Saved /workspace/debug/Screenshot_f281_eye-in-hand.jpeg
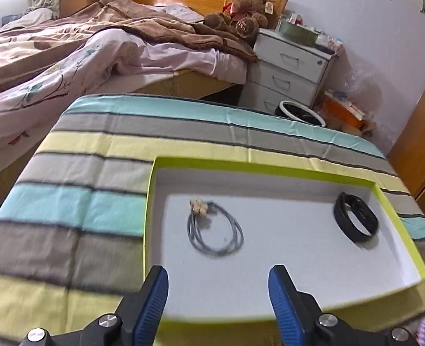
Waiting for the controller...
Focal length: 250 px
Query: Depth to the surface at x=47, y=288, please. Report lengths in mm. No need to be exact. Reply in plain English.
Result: Depth: 140 mm.
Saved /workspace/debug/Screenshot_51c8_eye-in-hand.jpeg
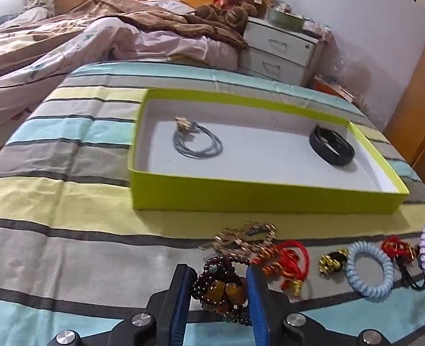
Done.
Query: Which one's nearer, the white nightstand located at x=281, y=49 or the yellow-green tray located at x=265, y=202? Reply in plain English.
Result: Looks like the yellow-green tray.
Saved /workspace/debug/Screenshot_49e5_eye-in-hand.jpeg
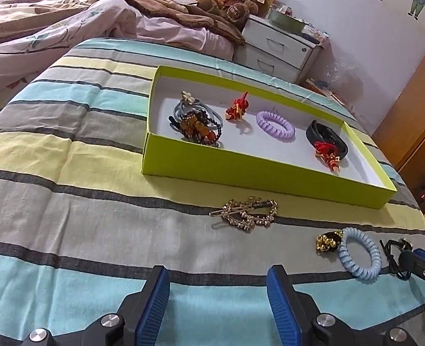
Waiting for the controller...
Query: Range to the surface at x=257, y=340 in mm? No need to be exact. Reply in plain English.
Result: Roughly 114 mm.
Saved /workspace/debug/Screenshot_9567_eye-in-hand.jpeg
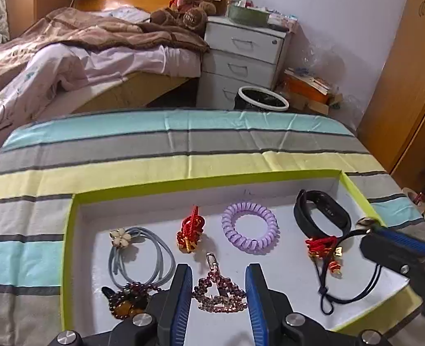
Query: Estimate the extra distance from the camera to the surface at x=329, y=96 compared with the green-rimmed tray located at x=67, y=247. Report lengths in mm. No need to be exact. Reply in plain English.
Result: The surface at x=329, y=96 sits 1247 mm further back.
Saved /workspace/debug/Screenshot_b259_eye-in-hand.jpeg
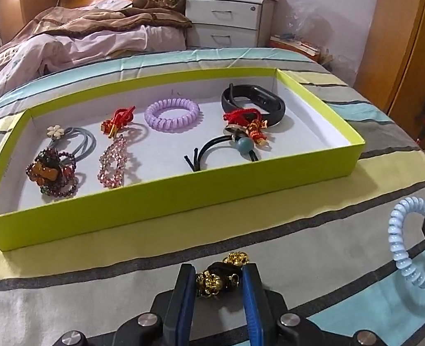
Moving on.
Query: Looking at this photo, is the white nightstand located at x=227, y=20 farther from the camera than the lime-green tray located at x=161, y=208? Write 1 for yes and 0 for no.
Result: 1
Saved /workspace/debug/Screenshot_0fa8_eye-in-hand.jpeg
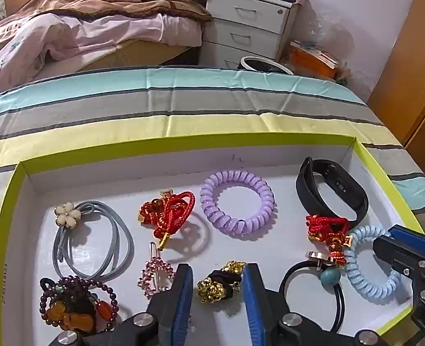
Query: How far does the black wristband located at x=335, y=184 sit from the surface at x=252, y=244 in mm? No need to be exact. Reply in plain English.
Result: Around 97 mm, point to point.
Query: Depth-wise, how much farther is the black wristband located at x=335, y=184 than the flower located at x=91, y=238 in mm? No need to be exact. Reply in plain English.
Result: Depth difference is 57 mm.
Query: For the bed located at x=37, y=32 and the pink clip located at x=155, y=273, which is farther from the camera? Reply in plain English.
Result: The bed is more distant.
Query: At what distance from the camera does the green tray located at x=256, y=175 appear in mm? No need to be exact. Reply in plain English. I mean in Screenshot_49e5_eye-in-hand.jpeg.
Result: 194 mm, roughly.
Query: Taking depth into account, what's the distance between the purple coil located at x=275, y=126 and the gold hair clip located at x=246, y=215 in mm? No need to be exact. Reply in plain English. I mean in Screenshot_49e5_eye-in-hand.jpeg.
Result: That's roughly 167 mm.
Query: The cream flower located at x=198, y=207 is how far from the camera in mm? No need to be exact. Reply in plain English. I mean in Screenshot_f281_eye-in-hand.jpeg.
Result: Its depth is about 218 mm.
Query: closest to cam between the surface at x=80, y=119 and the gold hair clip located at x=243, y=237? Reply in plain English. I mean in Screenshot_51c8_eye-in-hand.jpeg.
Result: The gold hair clip located at x=243, y=237 is the nearer one.
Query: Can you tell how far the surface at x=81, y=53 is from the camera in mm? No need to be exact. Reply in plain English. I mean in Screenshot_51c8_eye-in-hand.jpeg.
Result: About 573 mm from the camera.
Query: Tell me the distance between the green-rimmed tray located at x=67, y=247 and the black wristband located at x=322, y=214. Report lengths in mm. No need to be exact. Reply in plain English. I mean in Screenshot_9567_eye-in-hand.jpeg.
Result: About 244 mm.
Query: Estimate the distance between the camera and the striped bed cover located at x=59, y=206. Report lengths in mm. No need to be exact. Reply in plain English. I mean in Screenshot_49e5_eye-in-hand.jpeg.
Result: Somewhere near 136 mm.
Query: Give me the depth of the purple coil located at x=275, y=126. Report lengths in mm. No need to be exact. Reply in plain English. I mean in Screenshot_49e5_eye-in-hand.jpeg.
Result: 312 mm, roughly.
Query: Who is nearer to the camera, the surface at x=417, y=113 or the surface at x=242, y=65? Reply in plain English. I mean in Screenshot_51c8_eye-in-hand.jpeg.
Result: The closer one is the surface at x=417, y=113.
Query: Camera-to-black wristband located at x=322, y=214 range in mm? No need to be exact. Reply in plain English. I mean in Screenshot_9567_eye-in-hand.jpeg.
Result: Looks like 252 mm.
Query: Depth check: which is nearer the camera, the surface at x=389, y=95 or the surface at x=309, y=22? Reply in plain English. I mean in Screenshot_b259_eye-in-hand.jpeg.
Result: The surface at x=389, y=95, it seems.
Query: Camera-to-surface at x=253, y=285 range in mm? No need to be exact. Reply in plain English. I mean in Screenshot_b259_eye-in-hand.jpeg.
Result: Roughly 95 mm.
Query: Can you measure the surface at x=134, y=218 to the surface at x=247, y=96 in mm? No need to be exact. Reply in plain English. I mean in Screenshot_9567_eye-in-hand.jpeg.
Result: They're about 1073 mm apart.
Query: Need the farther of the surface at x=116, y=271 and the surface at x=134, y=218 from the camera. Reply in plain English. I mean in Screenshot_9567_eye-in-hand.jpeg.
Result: The surface at x=134, y=218 lies farther out.
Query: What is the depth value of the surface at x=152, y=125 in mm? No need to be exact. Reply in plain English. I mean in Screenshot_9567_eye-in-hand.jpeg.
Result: I'd say 338 mm.
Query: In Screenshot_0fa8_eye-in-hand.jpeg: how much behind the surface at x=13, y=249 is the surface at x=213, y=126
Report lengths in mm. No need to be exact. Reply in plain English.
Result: It's 130 mm deeper.
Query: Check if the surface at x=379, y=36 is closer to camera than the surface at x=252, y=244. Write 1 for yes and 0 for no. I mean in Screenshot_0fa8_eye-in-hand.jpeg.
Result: 0
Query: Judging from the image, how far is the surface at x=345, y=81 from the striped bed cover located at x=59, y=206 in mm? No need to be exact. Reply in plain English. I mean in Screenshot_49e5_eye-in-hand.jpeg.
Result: About 1822 mm apart.
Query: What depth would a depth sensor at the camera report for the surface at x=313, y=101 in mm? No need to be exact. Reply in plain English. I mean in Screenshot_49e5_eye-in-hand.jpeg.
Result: It's 473 mm away.
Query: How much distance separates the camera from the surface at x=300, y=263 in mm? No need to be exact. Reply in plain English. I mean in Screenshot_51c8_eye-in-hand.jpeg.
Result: It's about 167 mm away.
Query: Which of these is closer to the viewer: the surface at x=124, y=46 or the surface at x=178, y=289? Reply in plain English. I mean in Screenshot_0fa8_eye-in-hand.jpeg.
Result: It's the surface at x=178, y=289.
